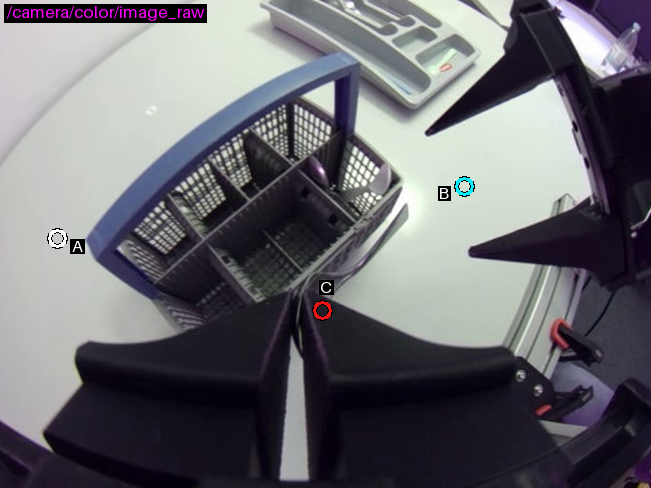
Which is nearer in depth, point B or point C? point C
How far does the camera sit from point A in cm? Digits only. 32.5
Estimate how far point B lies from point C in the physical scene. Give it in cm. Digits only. 38.8
